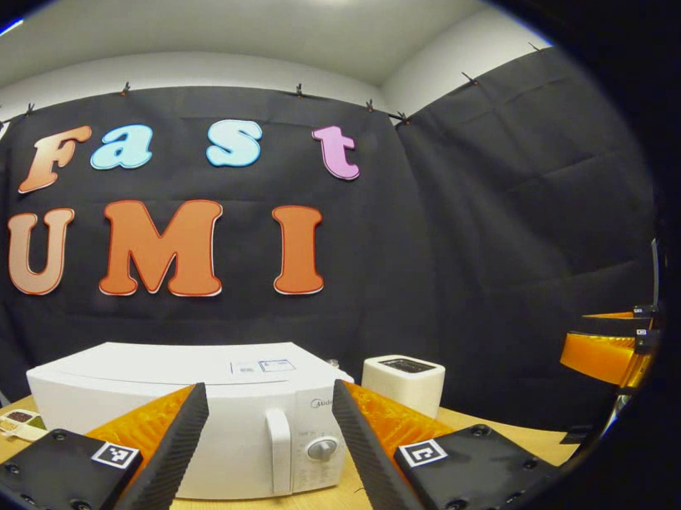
Quick sanity check: the surface at x=67, y=201 more than 100cm out from the camera? Reply YES or NO.
=> NO
Find out if the surface at x=143, y=207 is farther than 100cm from the camera
Reply YES or NO.
=> NO
Based on this photo, what's the distance between the surface at x=389, y=240 and the surface at x=67, y=201? Roughly is fine.
=> Approx. 105cm
Who's farther from the camera here, the surface at x=389, y=240 or the surface at x=185, y=202?
=> The surface at x=389, y=240
Give the 3D distance separating the surface at x=143, y=207 and the surface at x=69, y=244. Roughly is fine.
=> Approx. 28cm
